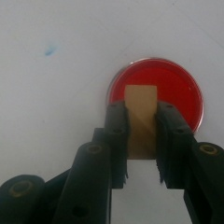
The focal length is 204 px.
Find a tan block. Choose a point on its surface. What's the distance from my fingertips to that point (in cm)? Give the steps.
Where the fingertips would meet: pixel (138, 123), depth ~ 11.2 cm
Tan block: pixel (140, 117), depth ~ 10.1 cm
Ahead = object depth - fingertip depth = 10.1 - 11.2 = -1.1 cm
Right of the fingertips ~ 0.0 cm
Down from the fingertips ~ -0.3 cm
Straight-line distance = sqrt(ahead**2 + right**2 + down**2) = sqrt((-1.1)**2 + 0.0**2 + (-0.3)**2) = 1.1 cm
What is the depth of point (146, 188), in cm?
16.6
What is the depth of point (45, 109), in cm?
17.2
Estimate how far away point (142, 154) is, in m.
0.098
